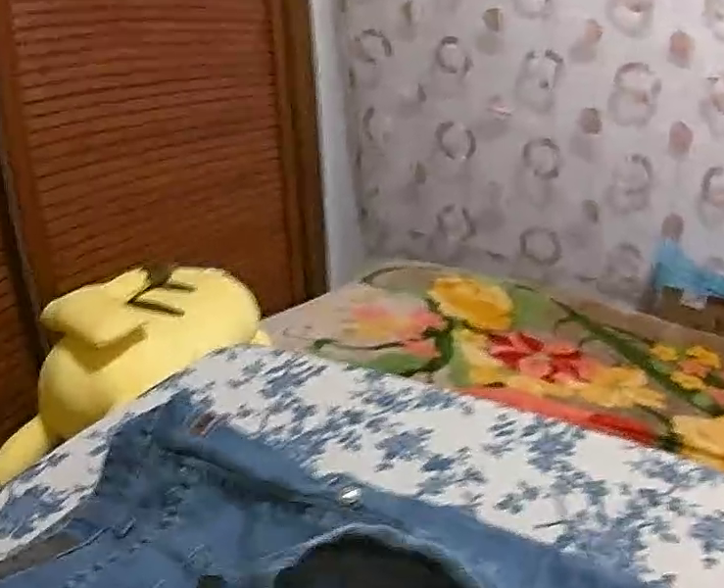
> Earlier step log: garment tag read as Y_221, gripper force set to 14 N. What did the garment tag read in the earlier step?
The garment tag read Y_221.
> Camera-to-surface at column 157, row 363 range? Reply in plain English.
The photo places the surface at column 157, row 363 at a depth of 28.9 inches.
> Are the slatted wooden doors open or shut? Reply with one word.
Shut
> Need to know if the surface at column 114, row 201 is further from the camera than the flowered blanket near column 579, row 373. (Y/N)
N
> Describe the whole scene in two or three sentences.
This is a bedroom with a bed covered in a blue and white floral fabric and a colorful flowered blanket. Blue denim clothing lies in the foreground, and a yellow plush toy is on the left in front of brown slatted wooden doors. The wall behind has pale wallpaper with a pattern of rings and ovals.
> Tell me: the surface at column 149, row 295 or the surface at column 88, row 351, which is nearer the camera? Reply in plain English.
Of the surface at column 149, row 295 and the surface at column 88, row 351, the shallower in depth is the surface at column 88, row 351.
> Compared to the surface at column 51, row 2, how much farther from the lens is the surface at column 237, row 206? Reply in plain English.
The surface at column 237, row 206 sits deeper in the scene than the surface at column 51, row 2, by 17.0 inches.
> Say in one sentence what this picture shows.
A piece of blue denim clothing lies on a bed with floral bedding, next to a yellow plush toy.
